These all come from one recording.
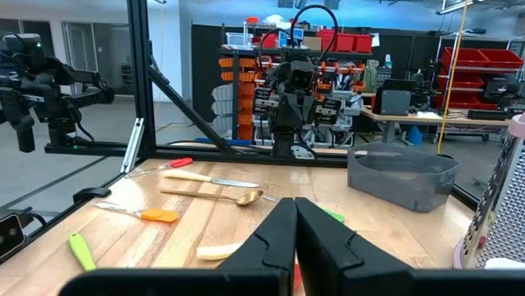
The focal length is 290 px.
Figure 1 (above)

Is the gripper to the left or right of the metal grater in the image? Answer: Left
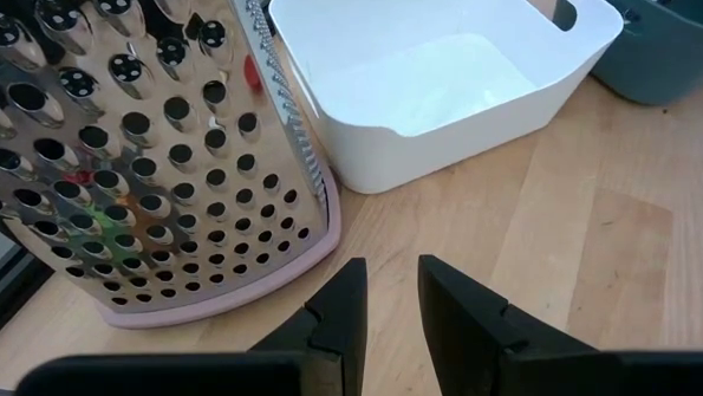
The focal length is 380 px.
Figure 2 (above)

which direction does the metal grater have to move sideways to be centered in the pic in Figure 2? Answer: Right
